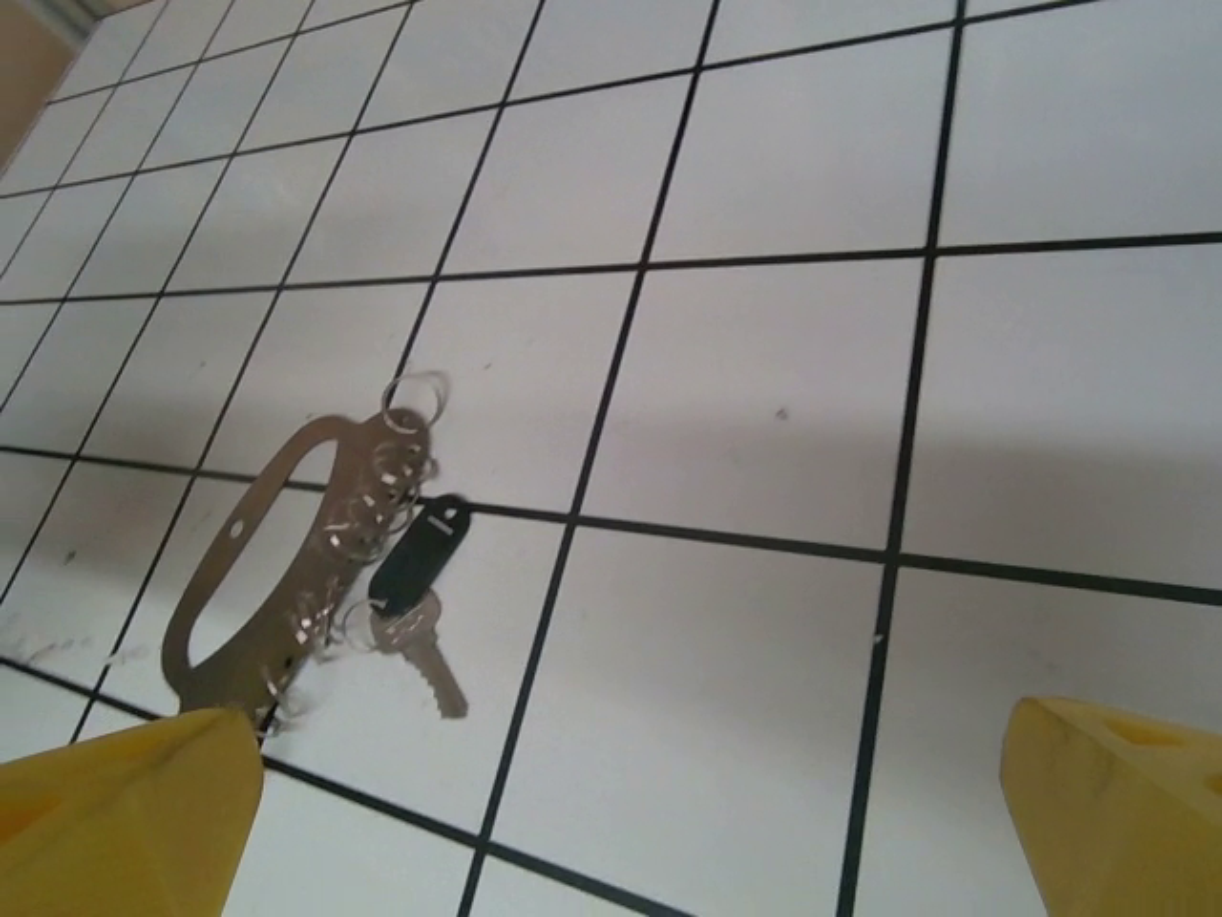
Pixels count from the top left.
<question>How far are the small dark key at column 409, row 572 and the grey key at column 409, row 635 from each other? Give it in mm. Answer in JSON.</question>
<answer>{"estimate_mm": 22}</answer>
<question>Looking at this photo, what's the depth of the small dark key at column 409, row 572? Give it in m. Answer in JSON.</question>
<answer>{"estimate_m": 0.265}</answer>
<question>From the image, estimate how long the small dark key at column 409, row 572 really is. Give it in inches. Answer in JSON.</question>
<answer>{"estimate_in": 2.0}</answer>
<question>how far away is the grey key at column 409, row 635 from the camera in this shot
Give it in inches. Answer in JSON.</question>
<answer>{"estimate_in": 10.1}</answer>
